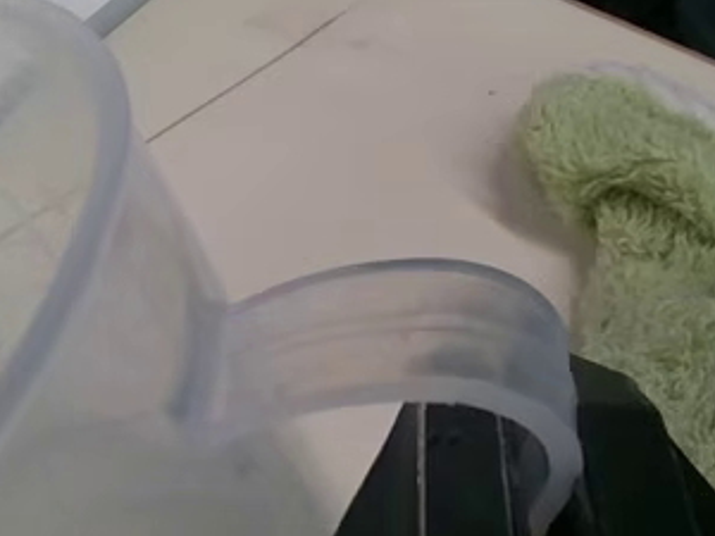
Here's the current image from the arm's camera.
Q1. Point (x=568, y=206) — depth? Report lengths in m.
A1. That's 0.191 m.

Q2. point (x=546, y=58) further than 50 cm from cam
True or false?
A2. false

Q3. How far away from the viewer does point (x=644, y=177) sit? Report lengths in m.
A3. Maybe 0.176 m.

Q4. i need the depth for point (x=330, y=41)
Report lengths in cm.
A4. Somewhere near 27.6 cm.

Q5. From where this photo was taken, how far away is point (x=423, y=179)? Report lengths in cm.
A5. Around 22.2 cm.

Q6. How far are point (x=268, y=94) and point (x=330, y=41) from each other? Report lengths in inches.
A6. About 1.1 in, straight-line.

